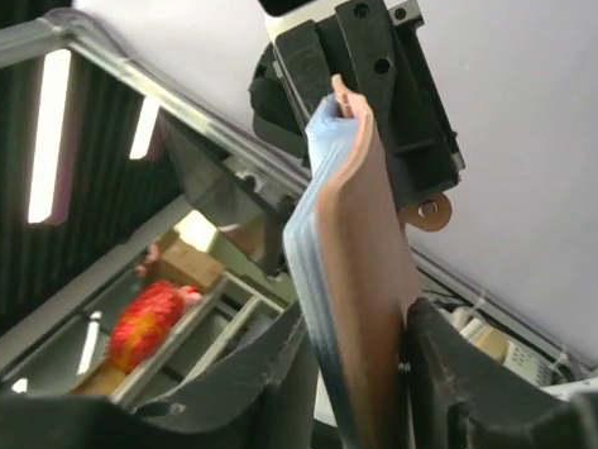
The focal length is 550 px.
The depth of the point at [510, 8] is 22.4 inches.
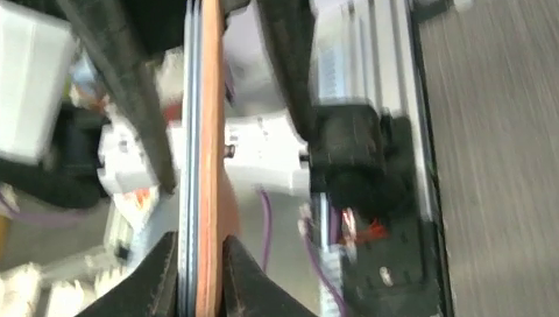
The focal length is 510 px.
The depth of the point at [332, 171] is 17.5 inches.
